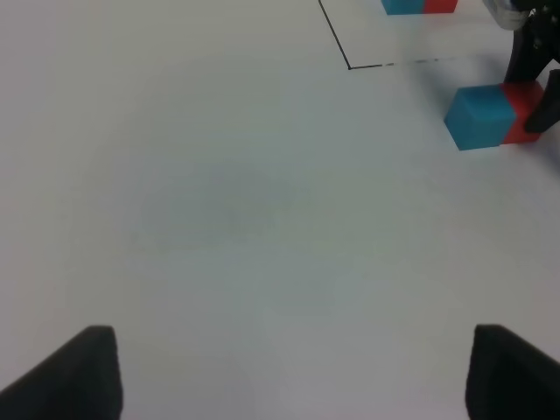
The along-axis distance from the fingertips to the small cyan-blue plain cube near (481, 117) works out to 34 centimetres.
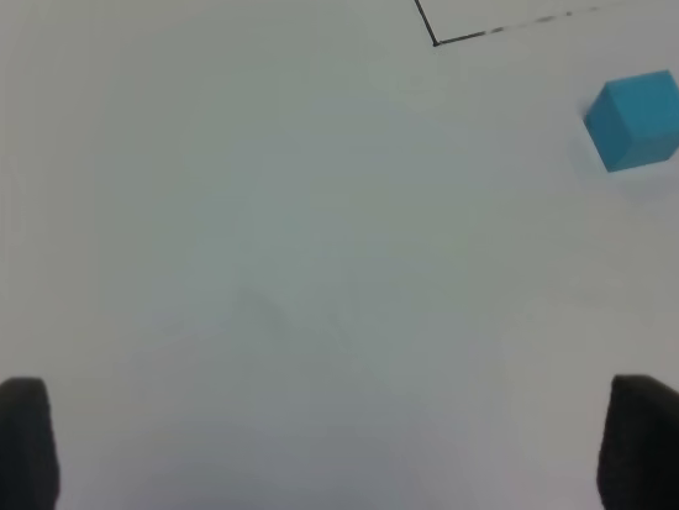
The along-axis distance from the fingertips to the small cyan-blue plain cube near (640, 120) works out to 30 centimetres.
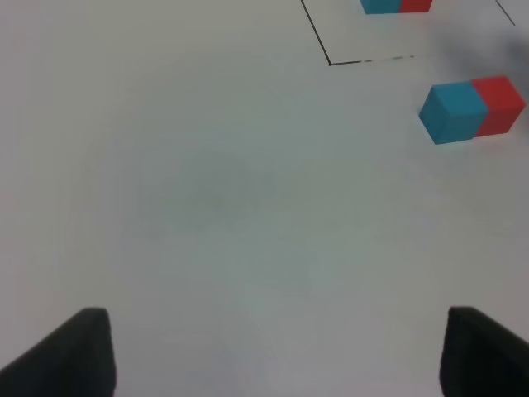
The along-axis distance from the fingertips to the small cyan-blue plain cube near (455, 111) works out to 34 centimetres.
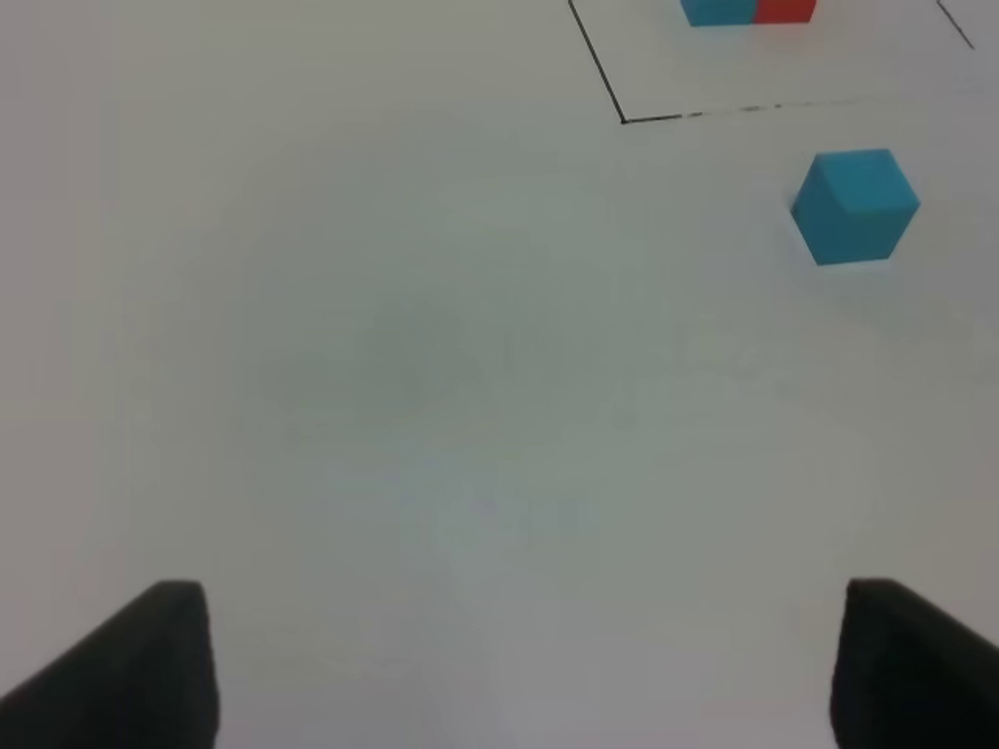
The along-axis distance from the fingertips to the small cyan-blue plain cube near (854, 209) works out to 33 centimetres.
